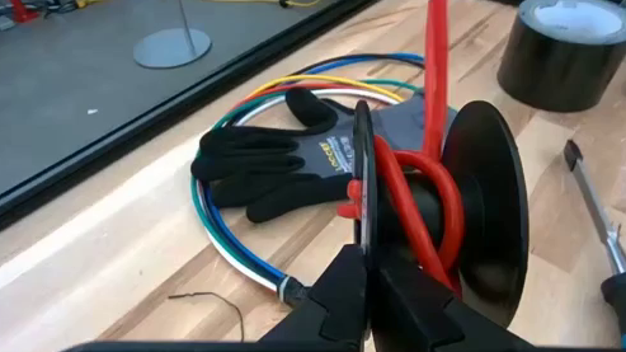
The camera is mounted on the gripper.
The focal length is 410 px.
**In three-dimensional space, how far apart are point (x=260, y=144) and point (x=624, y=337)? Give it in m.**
0.288 metres

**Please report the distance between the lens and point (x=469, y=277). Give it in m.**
0.114 metres

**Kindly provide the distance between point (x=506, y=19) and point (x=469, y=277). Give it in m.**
0.550 metres

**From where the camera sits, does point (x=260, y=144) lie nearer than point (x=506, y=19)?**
yes

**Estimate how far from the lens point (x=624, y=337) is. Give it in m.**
0.233 metres

